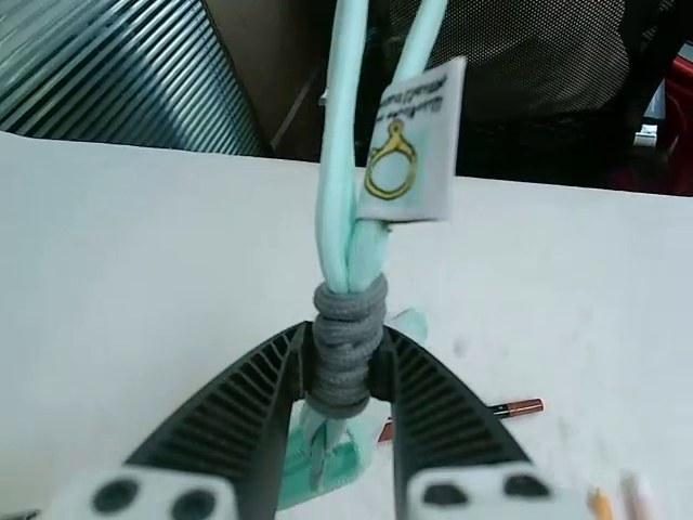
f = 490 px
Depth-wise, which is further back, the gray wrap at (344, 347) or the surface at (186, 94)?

The surface at (186, 94)

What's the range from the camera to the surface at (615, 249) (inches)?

17.2 in

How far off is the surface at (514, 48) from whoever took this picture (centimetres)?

70.1 cm

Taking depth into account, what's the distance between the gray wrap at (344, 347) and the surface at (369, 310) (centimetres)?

1.2 cm

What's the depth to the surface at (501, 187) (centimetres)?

49.3 cm

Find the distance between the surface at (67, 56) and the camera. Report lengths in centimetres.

79.7 cm

